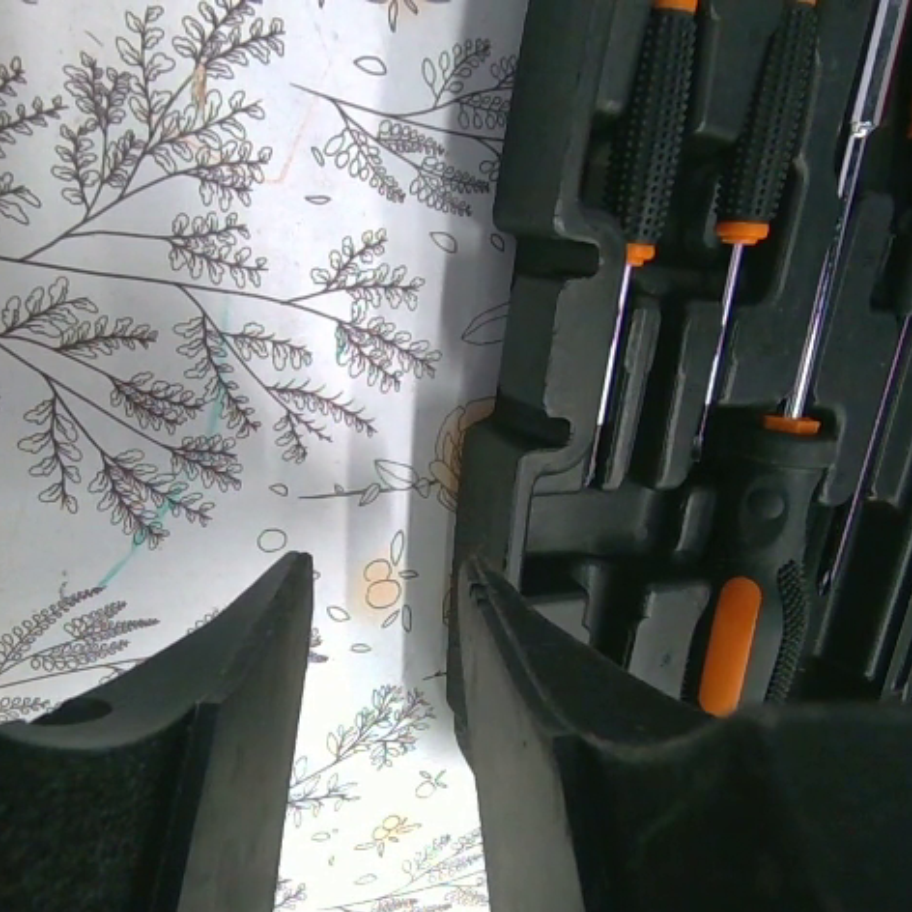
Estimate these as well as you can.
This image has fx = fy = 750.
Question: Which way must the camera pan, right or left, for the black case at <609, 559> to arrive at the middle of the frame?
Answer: right

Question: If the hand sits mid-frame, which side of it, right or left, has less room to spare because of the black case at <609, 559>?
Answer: right

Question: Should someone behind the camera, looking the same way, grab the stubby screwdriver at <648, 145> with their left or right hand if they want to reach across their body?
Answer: left

